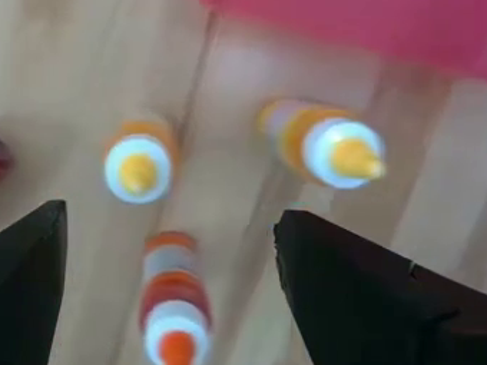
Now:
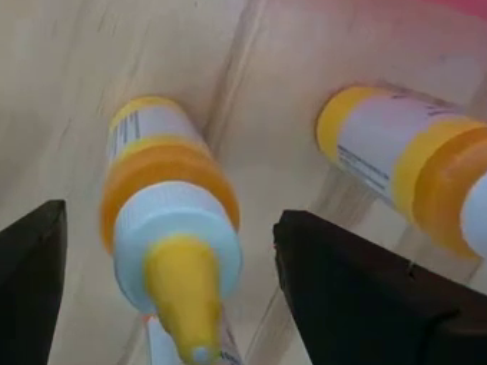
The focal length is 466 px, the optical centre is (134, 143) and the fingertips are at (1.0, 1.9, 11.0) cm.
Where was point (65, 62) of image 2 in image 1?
[89, 87]
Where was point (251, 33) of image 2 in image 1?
[206, 68]
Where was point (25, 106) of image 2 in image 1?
[64, 116]
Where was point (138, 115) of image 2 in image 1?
[136, 120]
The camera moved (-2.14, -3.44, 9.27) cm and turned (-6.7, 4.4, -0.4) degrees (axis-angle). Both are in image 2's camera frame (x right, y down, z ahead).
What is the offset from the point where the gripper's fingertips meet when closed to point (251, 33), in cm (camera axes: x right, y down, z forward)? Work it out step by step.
In image 1: (206, 68)
Lens distortion: small
With the camera's turn undone = (206, 68) rotated by (6.7, -4.4, 0.4) degrees = (172, 12)
Disparity in x = 172 - 251 = -79 px
Pixels from centre = 172 - 134 = 38 px
Depth = (focal length * move right - pixels from centre * move ahead) / disparity = (466 * (-2.14) - 38 * 9.27) / (-79) = (-997.24 - 352.26) / (-79) = -1349.5 / (-79) = 17.1 cm
Right of the camera = (x - centre x) * depth / focal length = (251 - 134) * 17.1 / 466 = 4.3 cm
Down from the camera = (y - centre y) * depth / focal length = (33 - 143) * 17.1 / 466 = -4.0 cm
Offset = (right, down, depth) - fingertips = (4.3, -4.0, 17.1) - (1.0, 1.9, 11.0) = (3.3, -5.9, 6.1) cm
Is that point where the fingertips would close? no
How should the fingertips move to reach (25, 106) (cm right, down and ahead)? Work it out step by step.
In image 1: (64, 116)
Lens distortion: small
With the camera's turn undone = (64, 116) rotated by (6.7, -4.4, 0.4) degrees = (26, 59)
Disparity in y = 59 - 106 = -47 px
Pixels from centre = 59 - 143 = -84 px
Depth = (focal length * move down - pixels from centre * move ahead) / disparity = (466 * (-3.44) - (-84) * 9.27) / (-47) = (-1603.04 - (-778.68)) / (-47) = -824.36 / (-47) = 17.5 cm
Right of the camera = (x - centre x) * depth / focal length = (25 - 134) * 17.5 / 466 = -4.1 cm
Down from the camera = (y - centre y) * depth / focal length = (106 - 143) * 17.5 / 466 = -1.4 cm
Offset = (right, down, depth) - fingertips = (-4.1, -1.4, 17.5) - (1.0, 1.9, 11.0) = (-5.1, -3.3, 6.5) cm
Is that point where the fingertips would close? no
